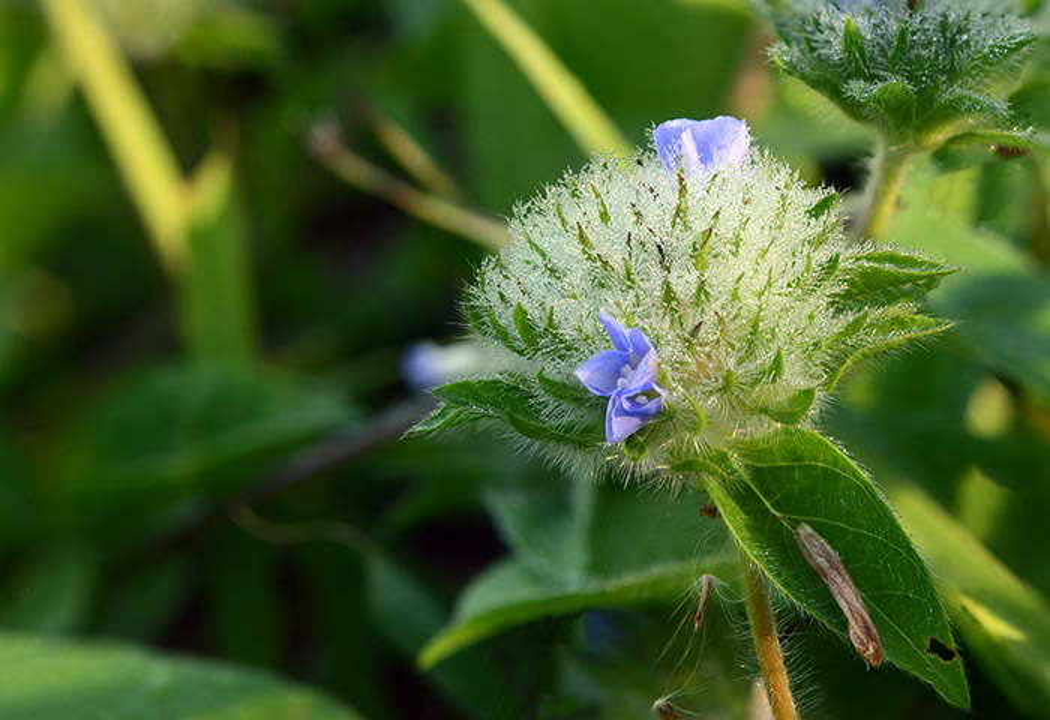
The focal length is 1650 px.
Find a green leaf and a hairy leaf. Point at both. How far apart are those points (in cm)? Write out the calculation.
Green leaf: at (554, 597), depth ≈ 14.7 cm
Hairy leaf: at (858, 539), depth ≈ 12.2 cm
Difference in the image plane ≈ 2.3 cm
Depth difference = 14.7 - 12.2 = 2.5 cm
Total distance = √(difference in the image plane² + depth difference²) = √(2.3² + 2.5²) = 3.4 cm
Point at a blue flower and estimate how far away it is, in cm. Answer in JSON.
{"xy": [624, 380], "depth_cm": 11.9}
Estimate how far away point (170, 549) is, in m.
0.219
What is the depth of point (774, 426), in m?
0.126
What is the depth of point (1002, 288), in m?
0.178
